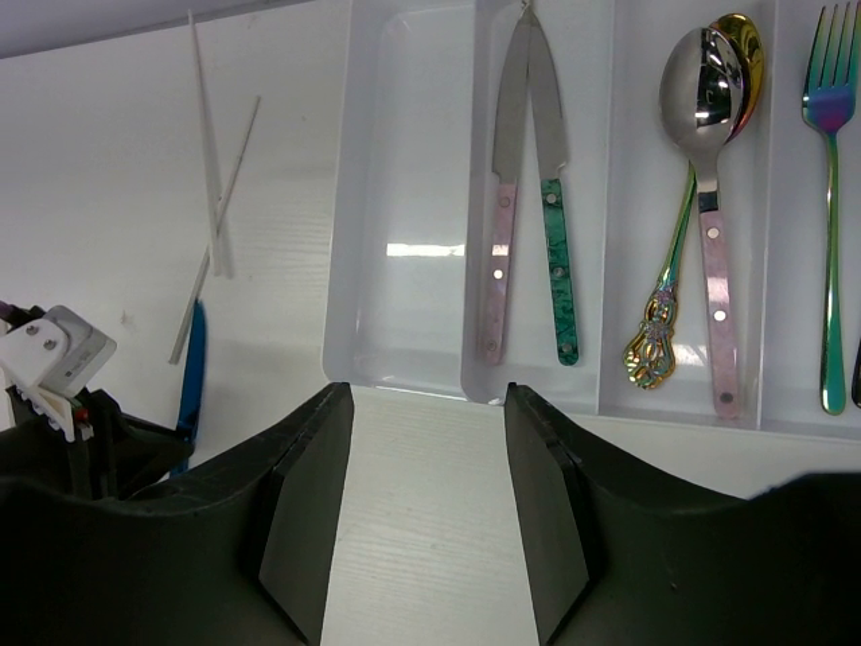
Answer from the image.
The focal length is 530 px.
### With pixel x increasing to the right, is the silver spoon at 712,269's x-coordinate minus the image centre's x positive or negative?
positive

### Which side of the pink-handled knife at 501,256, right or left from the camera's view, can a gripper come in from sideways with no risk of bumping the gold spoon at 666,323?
left

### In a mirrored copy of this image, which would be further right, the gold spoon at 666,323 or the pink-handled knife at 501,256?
the pink-handled knife

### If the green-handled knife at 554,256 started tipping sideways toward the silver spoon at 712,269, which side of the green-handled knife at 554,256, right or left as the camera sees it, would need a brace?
right

